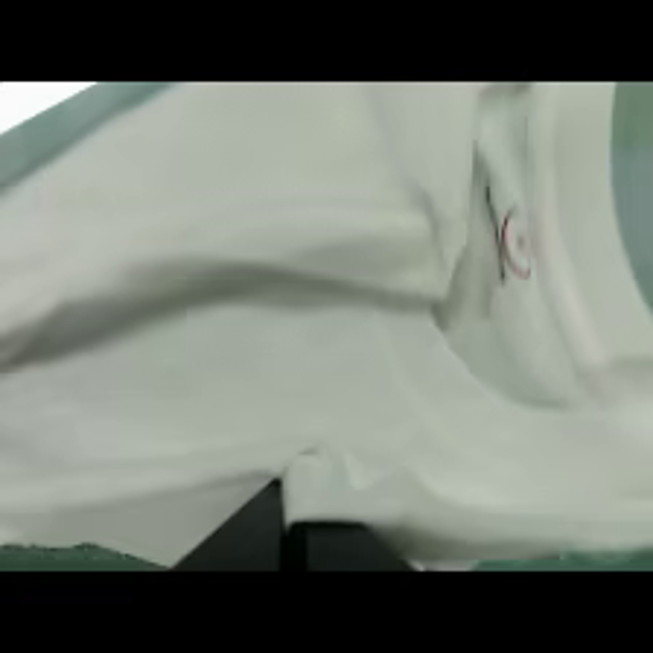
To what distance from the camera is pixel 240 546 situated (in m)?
0.14

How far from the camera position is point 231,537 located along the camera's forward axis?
0.480ft

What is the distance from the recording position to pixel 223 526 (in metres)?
0.15

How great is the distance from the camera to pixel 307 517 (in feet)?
0.53
